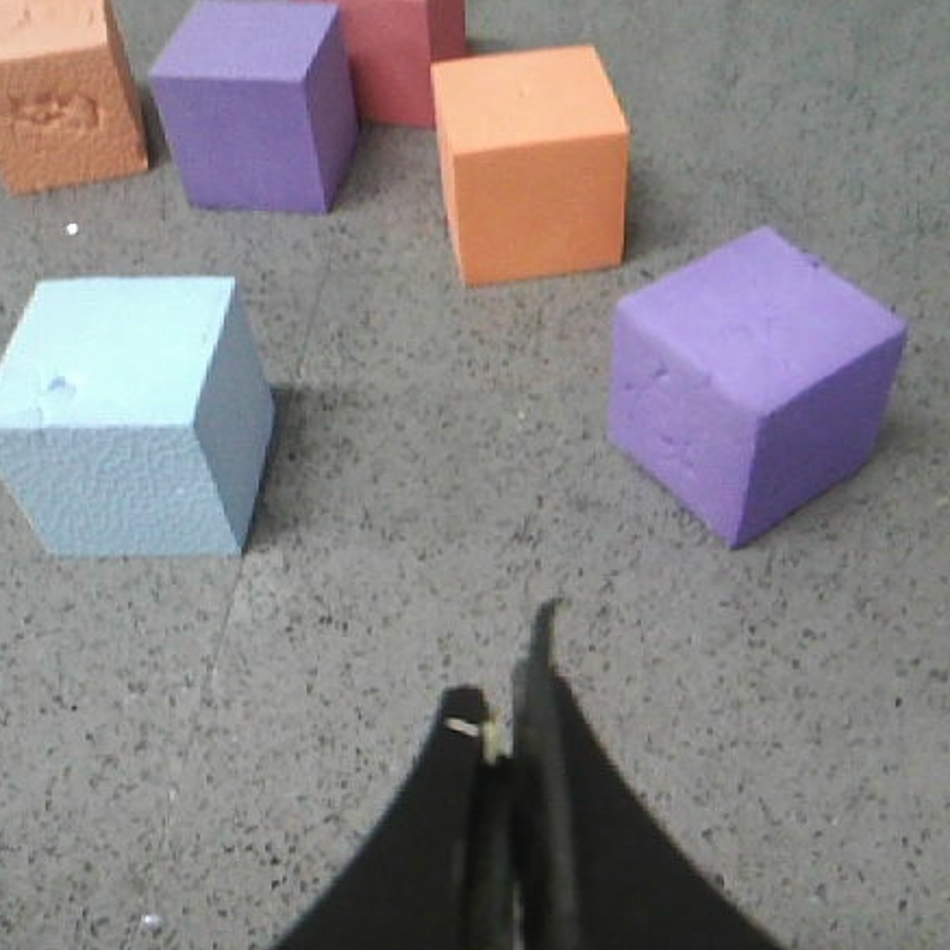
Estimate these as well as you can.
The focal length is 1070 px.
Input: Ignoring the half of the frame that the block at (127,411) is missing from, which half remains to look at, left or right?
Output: left
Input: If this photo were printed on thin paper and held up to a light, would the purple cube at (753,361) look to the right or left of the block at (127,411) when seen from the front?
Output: right
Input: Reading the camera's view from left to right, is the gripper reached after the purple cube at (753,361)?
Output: no
